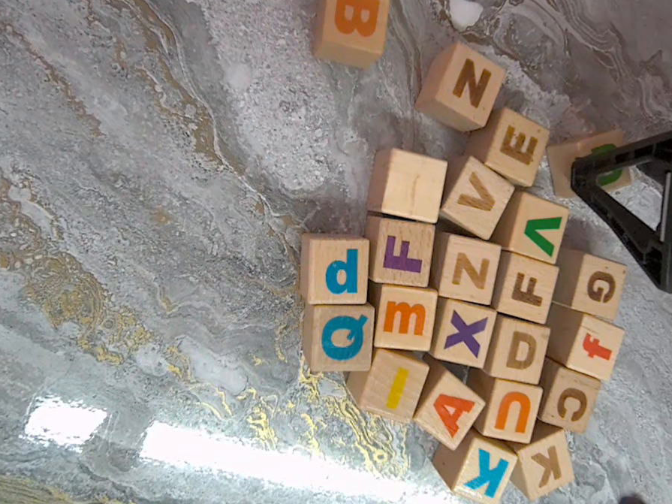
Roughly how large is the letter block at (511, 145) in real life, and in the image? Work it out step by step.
Real size ~ 3.5 cm
Edge pixels: (480, 129), (540, 161)
Apparent size = sqrt((540 - 480)**2 + (161 - 129)**2) = 68 px
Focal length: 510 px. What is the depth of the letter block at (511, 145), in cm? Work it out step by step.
Depth = focal length * real size / apparent size = 510 * 3.5 / 68 = 26.2 cm
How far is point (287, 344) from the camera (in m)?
0.264
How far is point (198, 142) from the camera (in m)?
0.246
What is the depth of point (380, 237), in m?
0.243
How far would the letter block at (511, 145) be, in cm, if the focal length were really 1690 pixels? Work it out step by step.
Depth = focal length * real size / apparent size = 1690 * 3.5 / 68 = 87.0 cm
